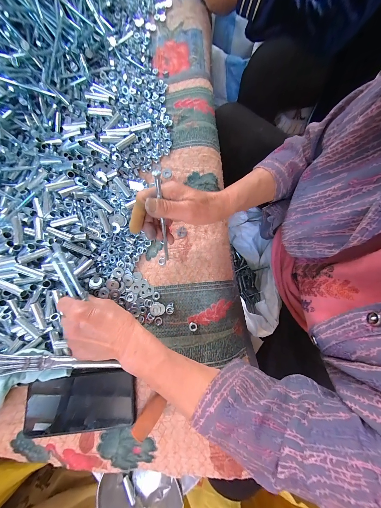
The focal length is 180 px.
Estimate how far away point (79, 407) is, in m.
0.270
